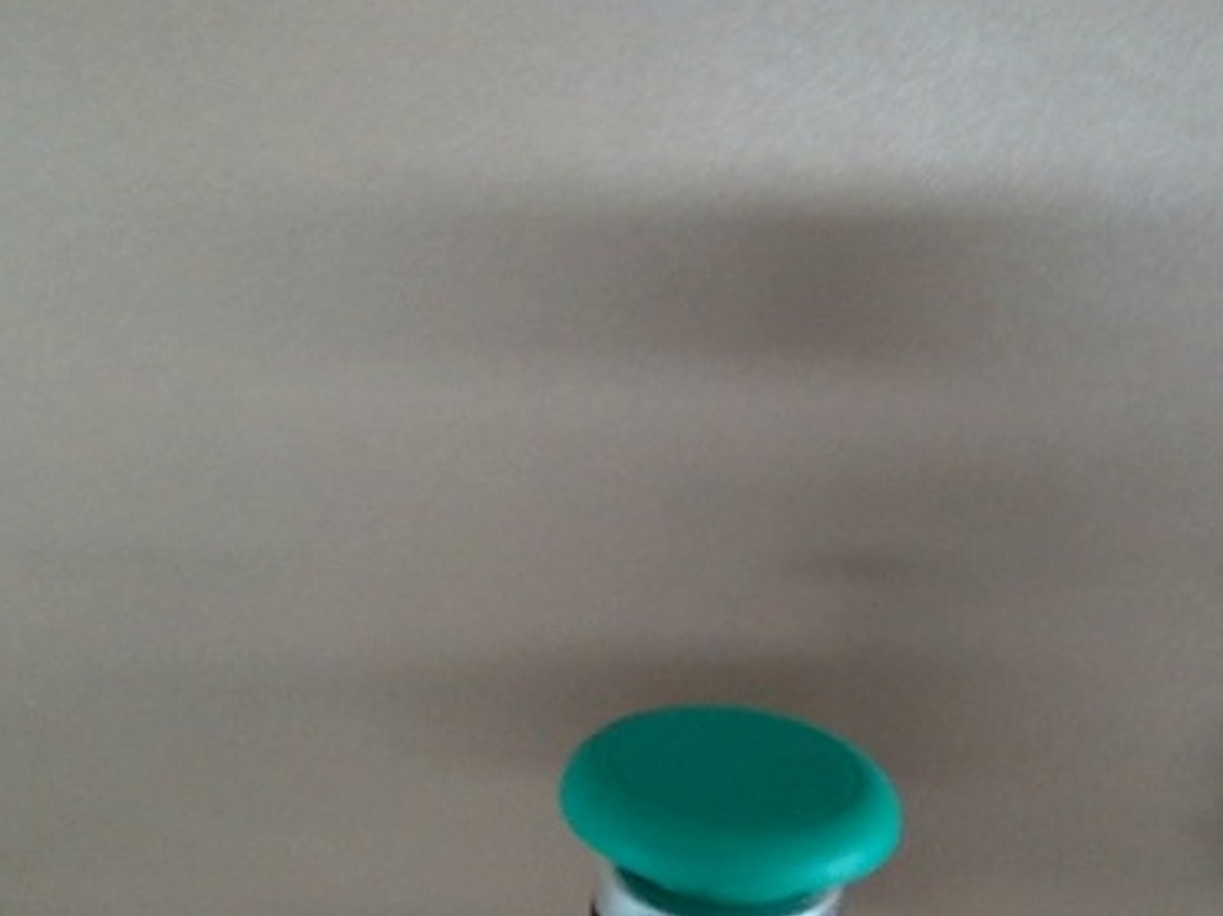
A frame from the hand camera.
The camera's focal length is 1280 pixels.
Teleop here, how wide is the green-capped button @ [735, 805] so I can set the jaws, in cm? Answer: 3.8 centimetres
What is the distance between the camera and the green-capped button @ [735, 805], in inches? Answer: 5.6 inches
